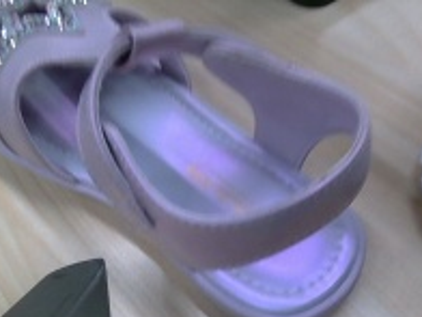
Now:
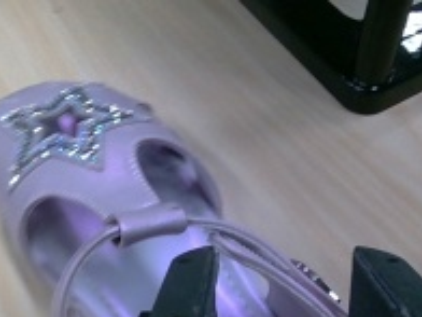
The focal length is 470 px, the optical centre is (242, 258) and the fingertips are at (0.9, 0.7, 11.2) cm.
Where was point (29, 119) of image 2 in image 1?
out of view
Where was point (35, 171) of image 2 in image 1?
[17, 50]
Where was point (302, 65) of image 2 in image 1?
out of view
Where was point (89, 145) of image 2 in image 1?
[64, 18]
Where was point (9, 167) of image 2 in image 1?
out of view
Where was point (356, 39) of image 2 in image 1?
out of view
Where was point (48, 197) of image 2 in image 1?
[37, 65]
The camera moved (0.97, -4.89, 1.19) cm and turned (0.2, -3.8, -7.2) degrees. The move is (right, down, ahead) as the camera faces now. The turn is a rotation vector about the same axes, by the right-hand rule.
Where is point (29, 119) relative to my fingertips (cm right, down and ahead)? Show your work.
Match in image 1: out of view, so can't triangulate
Depth by eye ≈ 14.9 cm
Right of the camera = (x − centre x) × depth ÷ focal length = (29 − 242) × 14.9 ÷ 470 = -6.8 cm
Down from the camera = (y − centre y) × depth ÷ focal length = (119 − 258) × 14.9 ÷ 470 = -4.4 cm
Offset = (right, down, depth) − fingertips = (-6.8, -4.4, 14.9) − (0.9, 0.7, 11.2) = (-7.7, -5.1, 3.7) cm
Between the fingers? no
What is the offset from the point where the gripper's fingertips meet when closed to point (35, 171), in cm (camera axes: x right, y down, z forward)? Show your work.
Match in image 1: (17, 50)
Lens distortion: small
Without the rotation = (17, 50) rotated by (-0.2, 3.8, 7.2) degrees = (81, 34)
Disparity in y = 34 − 171 = -137 px
Pixels from centre = 34 − 258 = -224 px
Depth = (focal length × move down − pixels from centre × move ahead) ÷ disparity = (470 × (-4.89) − (-224) × 1.19) ÷ (-137) = (-2298.3 − (-266.56)) ÷ (-137) = -2031.74 ÷ (-137) = 14.8 cm
Right of the camera = (x − centre x) × depth ÷ focal length = (35 − 242) × 14.8 ÷ 470 = -6.5 cm
Down from the camera = (y − centre y) × depth ÷ focal length = (171 − 258) × 14.8 ÷ 470 = -2.7 cm
Offset = (right, down, depth) − fingertips = (-6.5, -2.7, 14.8) − (0.9, 0.7, 11.2) = (-7.4, -3.4, 3.6) cm
Between the fingers? no
